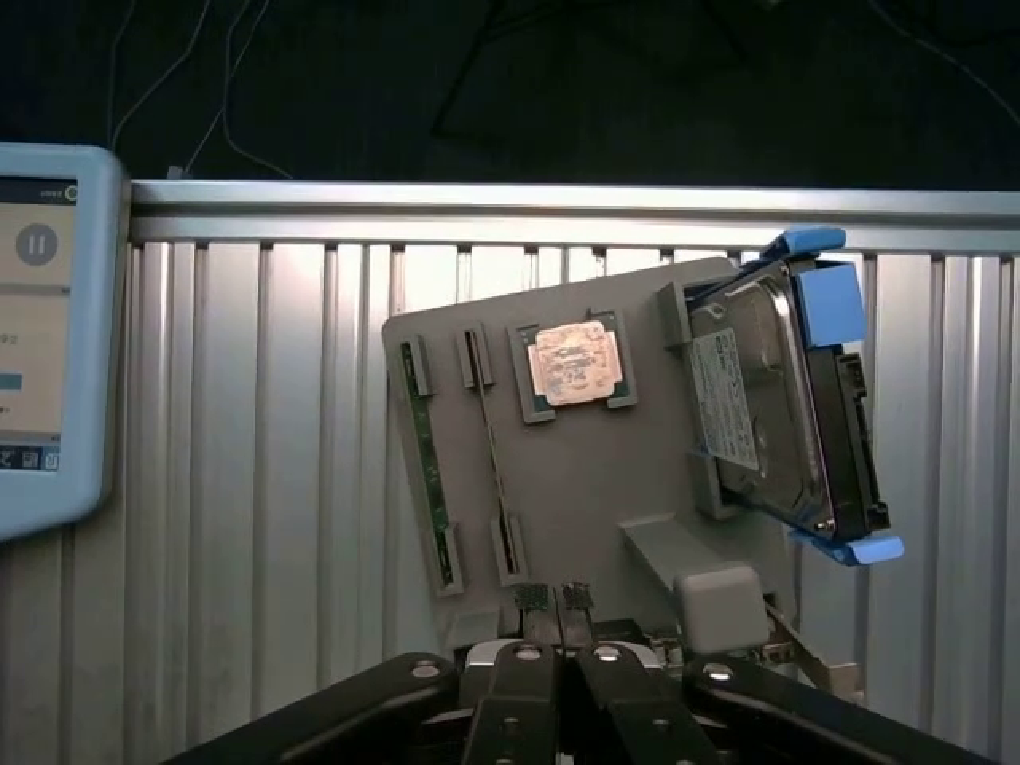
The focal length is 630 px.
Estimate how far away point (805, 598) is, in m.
0.37
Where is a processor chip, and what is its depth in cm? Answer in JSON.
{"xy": [576, 357], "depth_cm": 34.8}
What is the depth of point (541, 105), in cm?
117.6
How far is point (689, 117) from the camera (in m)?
1.17
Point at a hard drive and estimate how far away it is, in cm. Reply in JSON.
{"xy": [776, 389], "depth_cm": 23.1}
